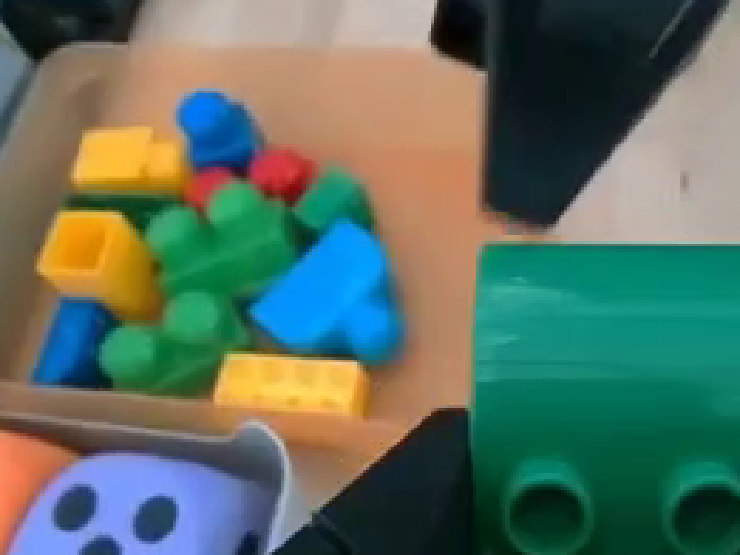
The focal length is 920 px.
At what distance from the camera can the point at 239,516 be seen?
1.100ft

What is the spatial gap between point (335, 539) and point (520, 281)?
1.41 inches

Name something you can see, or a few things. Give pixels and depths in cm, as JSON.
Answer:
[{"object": "green block", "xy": [625, 465], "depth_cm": 8.7}]

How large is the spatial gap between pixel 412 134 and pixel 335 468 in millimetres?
176

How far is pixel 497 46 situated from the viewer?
0.147 m

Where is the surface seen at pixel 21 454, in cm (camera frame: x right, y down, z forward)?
(-12.8, 6.7, 37.1)

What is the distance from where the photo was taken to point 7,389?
40.2 centimetres

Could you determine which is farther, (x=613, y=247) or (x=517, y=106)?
(x=517, y=106)

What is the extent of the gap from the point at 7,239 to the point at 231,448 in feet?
0.597

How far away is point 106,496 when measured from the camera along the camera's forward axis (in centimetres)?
34.6

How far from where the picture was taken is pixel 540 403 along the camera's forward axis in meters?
0.088

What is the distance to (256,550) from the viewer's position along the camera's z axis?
0.346m

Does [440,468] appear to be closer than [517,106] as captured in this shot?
Yes

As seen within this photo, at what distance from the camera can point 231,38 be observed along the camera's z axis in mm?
565

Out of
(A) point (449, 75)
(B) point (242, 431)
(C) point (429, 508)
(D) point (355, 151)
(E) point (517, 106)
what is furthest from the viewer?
(D) point (355, 151)

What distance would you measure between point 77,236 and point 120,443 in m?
0.108

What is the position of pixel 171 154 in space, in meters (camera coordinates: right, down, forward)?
(-0.098, -0.063, 0.492)

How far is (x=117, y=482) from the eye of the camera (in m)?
0.348
